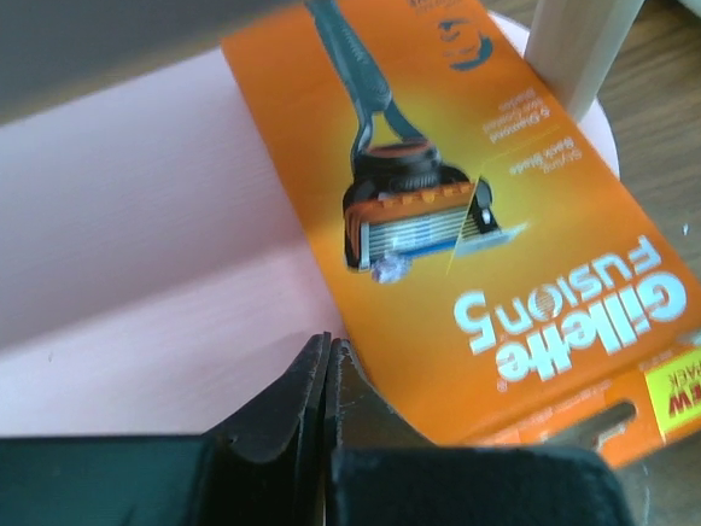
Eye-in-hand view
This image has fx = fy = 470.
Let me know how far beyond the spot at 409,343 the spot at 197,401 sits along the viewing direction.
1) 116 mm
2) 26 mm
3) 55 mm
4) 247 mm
2
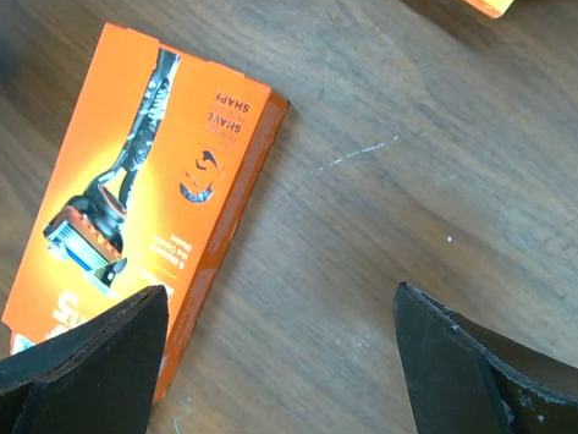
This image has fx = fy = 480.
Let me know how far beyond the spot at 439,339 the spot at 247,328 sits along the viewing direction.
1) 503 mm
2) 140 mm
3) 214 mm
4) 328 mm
2
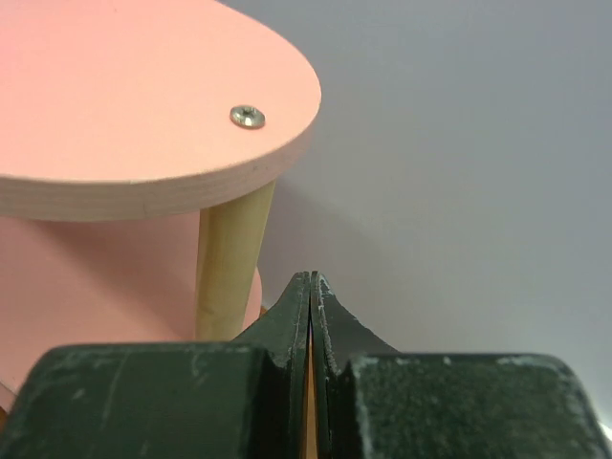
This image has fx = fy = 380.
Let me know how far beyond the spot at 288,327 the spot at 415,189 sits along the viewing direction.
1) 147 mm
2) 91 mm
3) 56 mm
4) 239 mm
4
